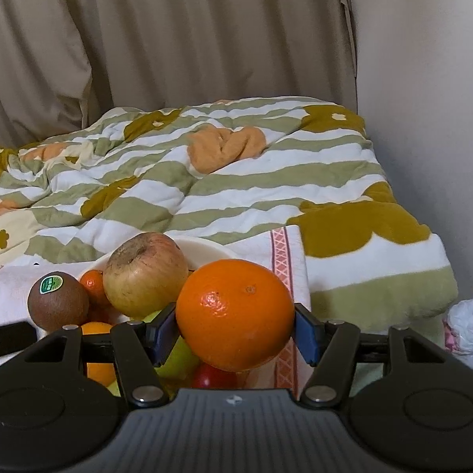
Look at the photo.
- Looking at this image, is the large russet apple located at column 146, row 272 placed to the right or the left of the kiwi?
- right
- The orange located at column 234, row 308 is where the large russet apple needs to go. Does it have to move closer to the camera or farther from the camera?
- closer
- To get the orange located at column 234, row 308 over to the large russet apple, would it have to go right or left in the image?
- left
